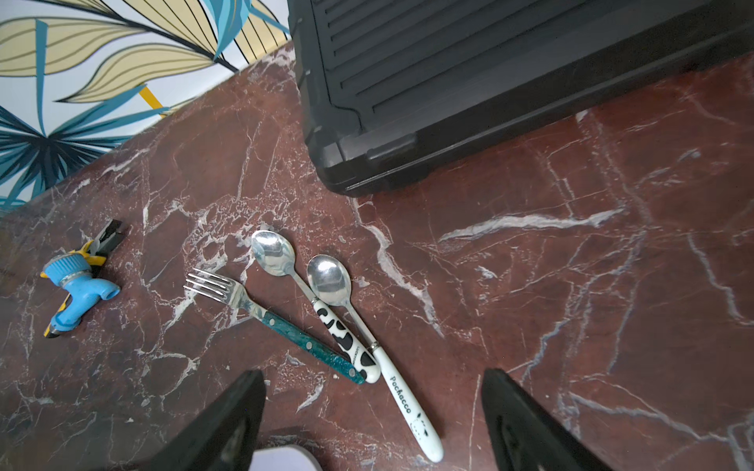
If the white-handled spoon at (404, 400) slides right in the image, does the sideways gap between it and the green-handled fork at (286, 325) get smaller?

no

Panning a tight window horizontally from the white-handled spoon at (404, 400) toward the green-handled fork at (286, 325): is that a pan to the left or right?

left

